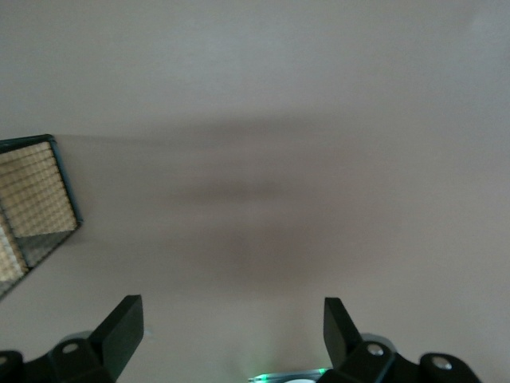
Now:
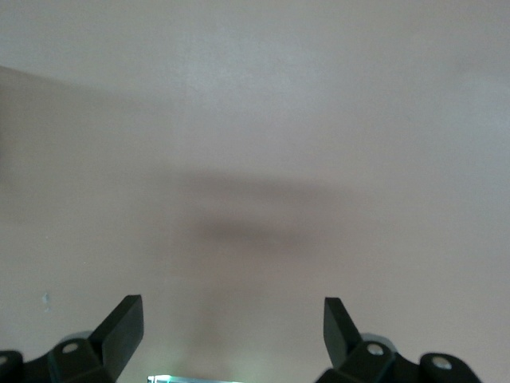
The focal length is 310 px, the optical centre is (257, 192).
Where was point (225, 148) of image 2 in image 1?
[293, 170]
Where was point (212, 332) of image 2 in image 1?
[300, 331]
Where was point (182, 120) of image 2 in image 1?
[248, 151]
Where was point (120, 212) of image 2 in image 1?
[202, 246]
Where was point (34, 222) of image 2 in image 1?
[124, 269]
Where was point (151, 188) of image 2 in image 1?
[228, 219]
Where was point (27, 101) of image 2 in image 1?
[97, 163]
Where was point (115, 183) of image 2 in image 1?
[192, 222]
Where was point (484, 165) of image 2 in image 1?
out of view
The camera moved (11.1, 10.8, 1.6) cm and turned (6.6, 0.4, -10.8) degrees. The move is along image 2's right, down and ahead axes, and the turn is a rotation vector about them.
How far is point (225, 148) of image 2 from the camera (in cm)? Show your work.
Same point in image 1: (293, 170)
Lens distortion: small
With the camera's turn undone = (293, 170) rotated by (-6.6, -0.4, 10.8) degrees = (291, 212)
Parallax in x = 291 - 225 = 66 px
Pixels from centre = 291 - 257 = 34 px
Depth = (focal length * move right - pixels from centre * move ahead) / parallax = (310 * 11.1 - 34 * 1.6) / 66 = (3441 - 54.4) / 66 = 3386.6 / 66 = 51.3 cm
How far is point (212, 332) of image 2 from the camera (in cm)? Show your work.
Same point in image 1: (300, 331)
Lens distortion: small
With the camera's turn undone = (300, 331) rotated by (-6.6, -0.4, 10.8) degrees = (268, 382)
Parallax in x = 268 - 212 = 56 px
Pixels from centre = 268 - 257 = 11 px
Depth = (focal length * move right - pixels from centre * move ahead) / parallax = (310 * 11.1 - 11 * 1.6) / 56 = (3441 - 17.6) / 56 = 3423.4 / 56 = 61.1 cm
